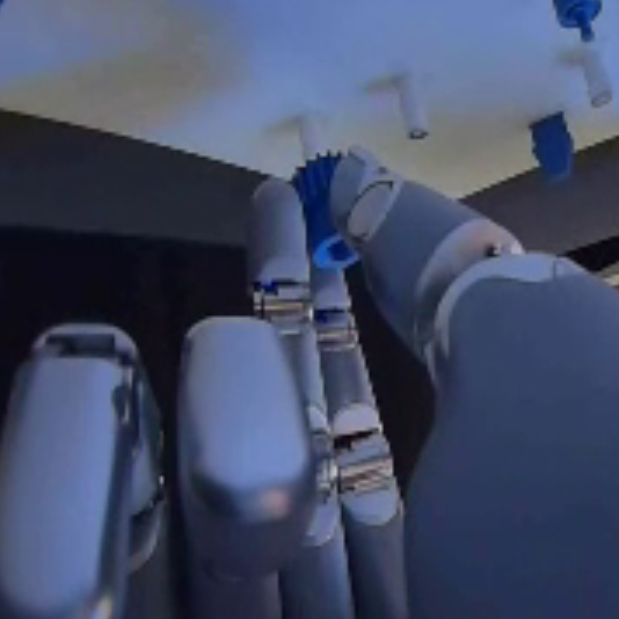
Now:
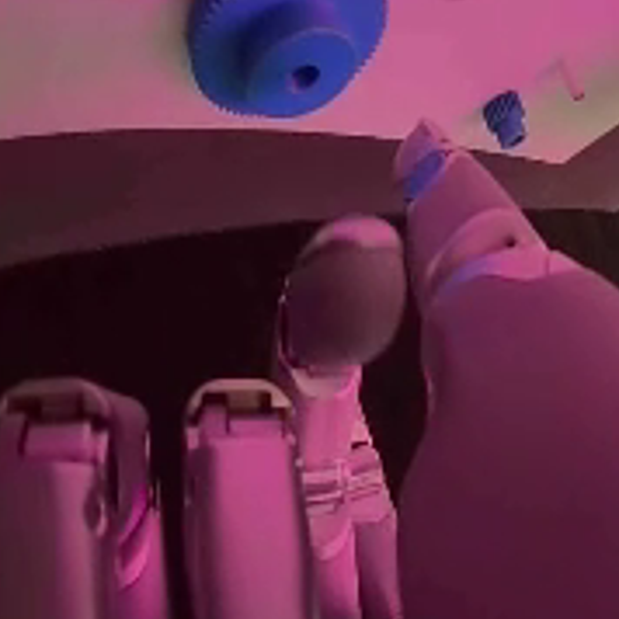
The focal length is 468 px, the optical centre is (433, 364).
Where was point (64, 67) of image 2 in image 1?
out of view
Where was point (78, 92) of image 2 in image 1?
out of view
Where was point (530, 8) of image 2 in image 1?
out of view
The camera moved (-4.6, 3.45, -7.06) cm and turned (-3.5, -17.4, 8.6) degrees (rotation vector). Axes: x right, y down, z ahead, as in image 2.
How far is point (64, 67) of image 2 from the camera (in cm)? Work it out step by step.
Match in image 1: out of view, so can't triangulate
Depth ≈ 9.7 cm
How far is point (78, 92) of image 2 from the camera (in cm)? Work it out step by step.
Match in image 1: out of view, so can't triangulate
Depth ≈ 10.7 cm
